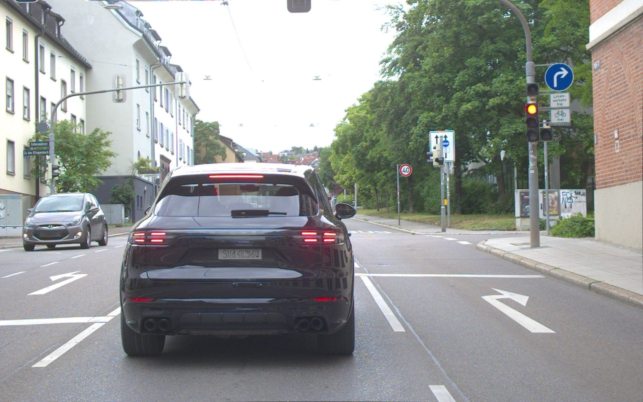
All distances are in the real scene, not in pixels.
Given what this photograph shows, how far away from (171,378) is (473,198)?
57.5 metres

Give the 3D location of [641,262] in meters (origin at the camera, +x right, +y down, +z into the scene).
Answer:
(5.57, 1.12, 19.81)

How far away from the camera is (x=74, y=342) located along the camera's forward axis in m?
10.9

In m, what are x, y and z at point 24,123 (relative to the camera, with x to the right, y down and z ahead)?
(-14.10, -3.48, 54.97)

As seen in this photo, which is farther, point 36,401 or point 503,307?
point 503,307

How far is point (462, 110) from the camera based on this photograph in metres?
46.8

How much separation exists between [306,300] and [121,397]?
1652 millimetres

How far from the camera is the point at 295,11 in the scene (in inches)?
947

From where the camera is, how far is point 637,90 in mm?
22159

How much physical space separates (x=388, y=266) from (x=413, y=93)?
38373mm

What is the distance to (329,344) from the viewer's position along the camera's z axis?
31.3ft

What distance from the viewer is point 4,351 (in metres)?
10.4

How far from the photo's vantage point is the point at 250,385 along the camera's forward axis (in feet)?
28.2

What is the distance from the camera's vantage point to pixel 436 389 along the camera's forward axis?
8.45m

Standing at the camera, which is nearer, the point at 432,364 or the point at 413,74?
the point at 432,364

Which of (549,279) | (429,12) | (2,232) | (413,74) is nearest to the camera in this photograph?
(549,279)

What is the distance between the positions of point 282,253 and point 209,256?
1.88 ft

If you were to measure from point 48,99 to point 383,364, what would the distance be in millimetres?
52566

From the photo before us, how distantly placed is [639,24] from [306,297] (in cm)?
1479

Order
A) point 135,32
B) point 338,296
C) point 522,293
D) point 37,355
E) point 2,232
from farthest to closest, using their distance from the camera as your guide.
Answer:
point 135,32, point 2,232, point 522,293, point 37,355, point 338,296

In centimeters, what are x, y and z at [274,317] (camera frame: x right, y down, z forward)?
(-34, 92, 888)

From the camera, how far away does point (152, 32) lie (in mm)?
73319

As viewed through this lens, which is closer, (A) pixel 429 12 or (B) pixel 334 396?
(B) pixel 334 396
